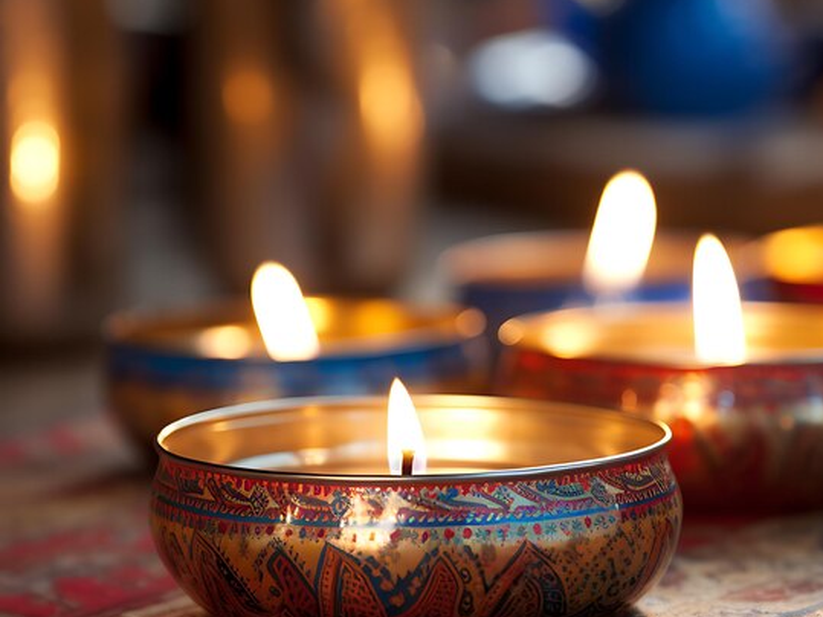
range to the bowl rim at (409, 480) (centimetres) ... 49.2
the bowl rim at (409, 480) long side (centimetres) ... 9.3
